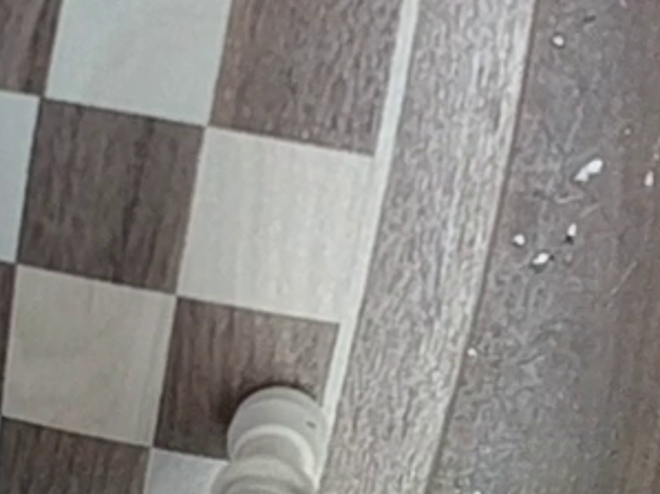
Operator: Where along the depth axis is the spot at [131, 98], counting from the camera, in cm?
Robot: I'd say 12.3 cm.
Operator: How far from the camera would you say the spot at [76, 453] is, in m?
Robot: About 0.133 m from the camera.
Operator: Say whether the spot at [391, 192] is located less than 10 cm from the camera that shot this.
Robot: No.
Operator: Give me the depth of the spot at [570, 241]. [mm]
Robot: Looks like 163 mm.
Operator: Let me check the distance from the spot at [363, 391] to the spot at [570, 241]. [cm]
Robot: It comes to 6.1 cm.
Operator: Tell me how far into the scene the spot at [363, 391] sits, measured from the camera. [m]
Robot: It's about 0.137 m away.
